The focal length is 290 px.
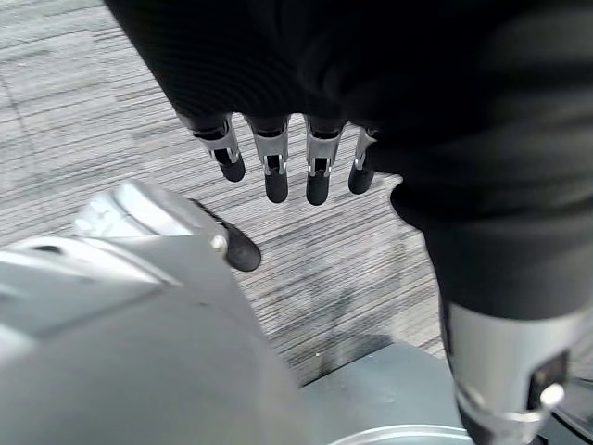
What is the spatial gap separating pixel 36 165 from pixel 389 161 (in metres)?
0.583

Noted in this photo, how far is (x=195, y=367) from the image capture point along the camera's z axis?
136mm

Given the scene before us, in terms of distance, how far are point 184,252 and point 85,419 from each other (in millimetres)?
113

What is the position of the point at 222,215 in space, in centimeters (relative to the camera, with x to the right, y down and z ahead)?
(-14.3, -4.2, 51.8)

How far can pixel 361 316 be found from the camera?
59.2 centimetres

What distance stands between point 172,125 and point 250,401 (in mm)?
484

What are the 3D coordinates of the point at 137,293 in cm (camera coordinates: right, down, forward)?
(-8.6, 2.8, 15.1)

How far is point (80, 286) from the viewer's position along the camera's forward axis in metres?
0.143

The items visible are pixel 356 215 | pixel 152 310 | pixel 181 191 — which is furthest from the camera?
pixel 356 215

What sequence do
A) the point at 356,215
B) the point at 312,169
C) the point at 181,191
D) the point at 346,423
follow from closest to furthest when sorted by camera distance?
the point at 312,169 < the point at 346,423 < the point at 181,191 < the point at 356,215

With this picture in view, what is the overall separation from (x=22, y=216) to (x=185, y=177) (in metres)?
0.241

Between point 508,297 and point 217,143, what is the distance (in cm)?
12.5

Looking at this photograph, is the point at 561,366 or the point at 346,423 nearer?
the point at 561,366

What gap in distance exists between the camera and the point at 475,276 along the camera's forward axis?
0.063m

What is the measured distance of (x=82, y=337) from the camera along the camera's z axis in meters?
0.122

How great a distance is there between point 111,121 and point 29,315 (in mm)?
458

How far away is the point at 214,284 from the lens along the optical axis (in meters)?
0.191

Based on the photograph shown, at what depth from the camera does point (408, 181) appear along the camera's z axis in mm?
65

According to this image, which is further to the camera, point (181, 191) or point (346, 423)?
point (181, 191)

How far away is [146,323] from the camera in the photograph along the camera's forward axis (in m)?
0.140

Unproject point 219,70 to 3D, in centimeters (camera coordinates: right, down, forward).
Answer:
(-2.2, -4.3, 7.5)

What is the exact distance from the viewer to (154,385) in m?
0.120

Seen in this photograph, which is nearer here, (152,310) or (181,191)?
(152,310)
